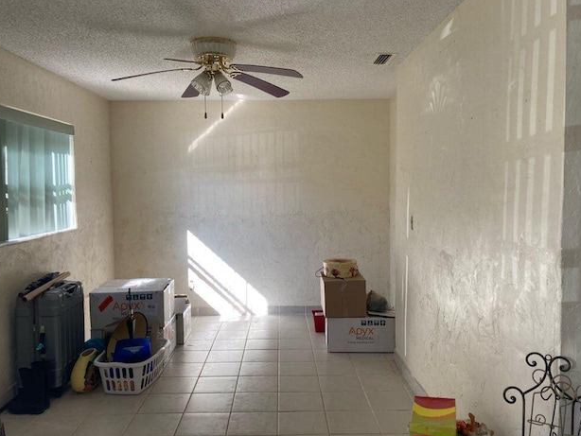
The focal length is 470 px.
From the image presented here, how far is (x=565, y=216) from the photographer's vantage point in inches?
62.7

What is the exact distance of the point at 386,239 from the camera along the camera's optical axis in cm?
544

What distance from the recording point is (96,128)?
16.0 ft

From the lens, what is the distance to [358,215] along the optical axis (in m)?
5.41

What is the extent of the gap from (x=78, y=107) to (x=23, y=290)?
1901 millimetres

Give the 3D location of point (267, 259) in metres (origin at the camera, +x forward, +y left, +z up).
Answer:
(5.44, 0.27, -0.48)

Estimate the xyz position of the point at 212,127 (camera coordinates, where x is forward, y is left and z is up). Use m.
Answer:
(5.34, 0.89, 1.03)

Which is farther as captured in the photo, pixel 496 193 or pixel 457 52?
pixel 457 52

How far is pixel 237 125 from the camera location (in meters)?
5.33

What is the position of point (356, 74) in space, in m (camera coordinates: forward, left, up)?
(4.06, -0.57, 1.24)

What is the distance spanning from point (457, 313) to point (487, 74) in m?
1.24

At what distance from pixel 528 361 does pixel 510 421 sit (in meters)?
0.34

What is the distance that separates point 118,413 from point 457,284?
90.4 inches

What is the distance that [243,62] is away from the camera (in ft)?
11.8

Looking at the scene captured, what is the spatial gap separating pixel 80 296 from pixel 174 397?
3.69 feet

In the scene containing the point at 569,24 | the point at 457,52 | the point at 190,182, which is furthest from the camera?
the point at 190,182

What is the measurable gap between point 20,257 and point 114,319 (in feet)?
2.89

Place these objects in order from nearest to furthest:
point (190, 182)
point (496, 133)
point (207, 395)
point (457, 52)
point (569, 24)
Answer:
1. point (569, 24)
2. point (496, 133)
3. point (457, 52)
4. point (207, 395)
5. point (190, 182)

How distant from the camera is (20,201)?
3359 mm

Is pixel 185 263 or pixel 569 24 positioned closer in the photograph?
pixel 569 24

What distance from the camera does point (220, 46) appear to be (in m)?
3.01

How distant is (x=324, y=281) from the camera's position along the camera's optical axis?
4.21m

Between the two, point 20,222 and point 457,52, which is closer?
point 457,52
